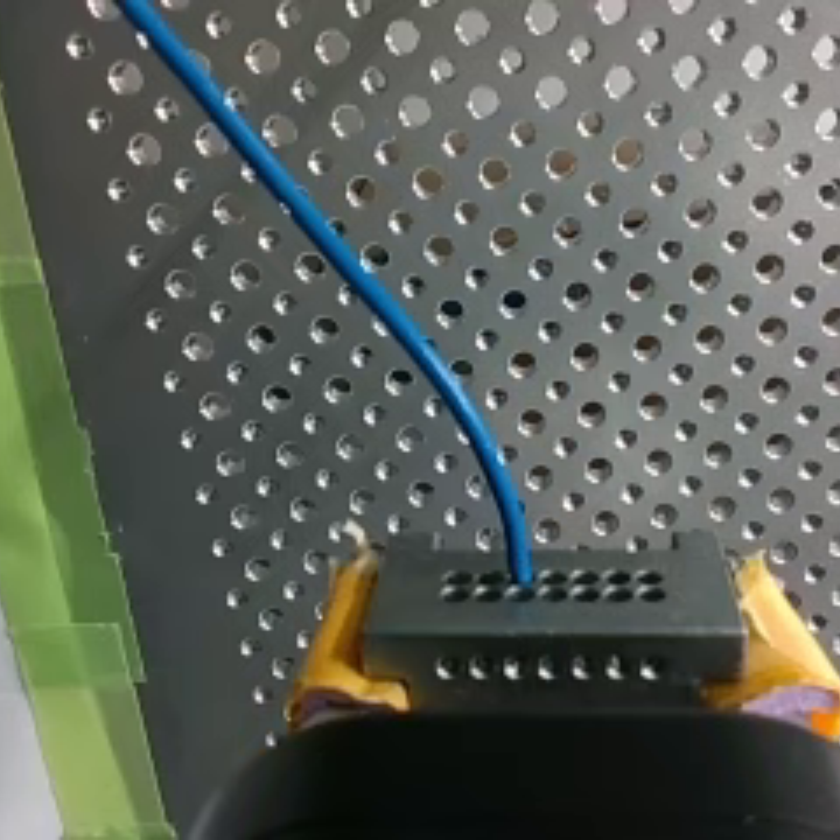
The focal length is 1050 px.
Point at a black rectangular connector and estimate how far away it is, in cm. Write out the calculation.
Position in the image: (610, 638)
Opposite edges: (368, 624), (739, 619)
Apparent size = sqrt((739 - 368)**2 + (624 - 619)**2) = 371 px
Real size ~ 4.3 cm
Distance from the camera = focal length * real size / apparent size = 1050 * 4.3 / 371 = 12.2 cm
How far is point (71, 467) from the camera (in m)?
0.346
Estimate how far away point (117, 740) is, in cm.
38.8
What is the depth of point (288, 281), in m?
0.324
